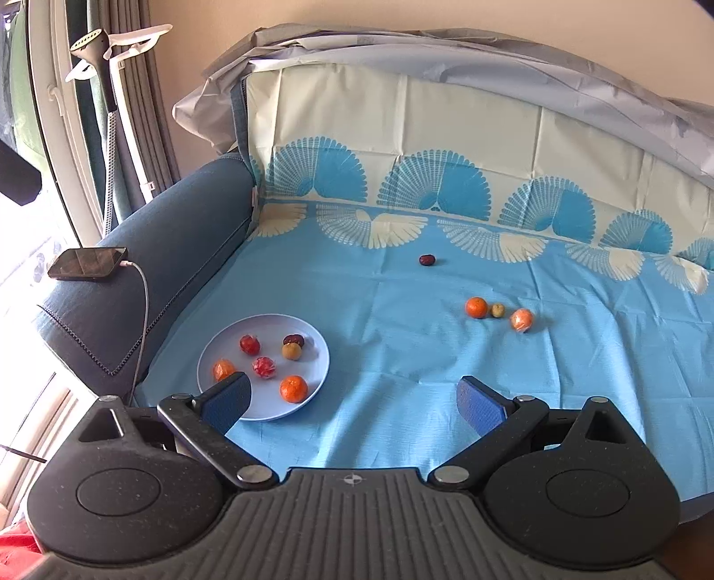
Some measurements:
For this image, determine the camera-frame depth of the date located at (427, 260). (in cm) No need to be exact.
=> 65 cm
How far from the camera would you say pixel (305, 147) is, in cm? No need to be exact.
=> 74 cm
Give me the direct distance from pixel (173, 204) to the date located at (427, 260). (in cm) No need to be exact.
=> 53 cm
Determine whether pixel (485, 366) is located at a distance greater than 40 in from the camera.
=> no
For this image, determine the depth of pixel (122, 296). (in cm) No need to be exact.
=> 43 cm
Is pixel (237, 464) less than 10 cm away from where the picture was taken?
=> yes
